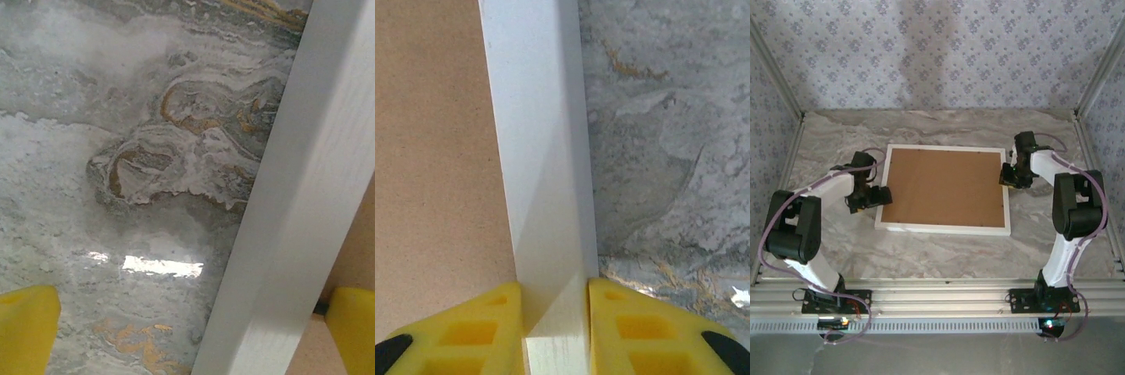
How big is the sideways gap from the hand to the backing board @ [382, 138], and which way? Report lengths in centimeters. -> 6.1 to the left
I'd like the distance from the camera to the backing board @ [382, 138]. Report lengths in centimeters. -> 11.7
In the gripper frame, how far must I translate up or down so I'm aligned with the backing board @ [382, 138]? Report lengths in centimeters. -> 3.3 up
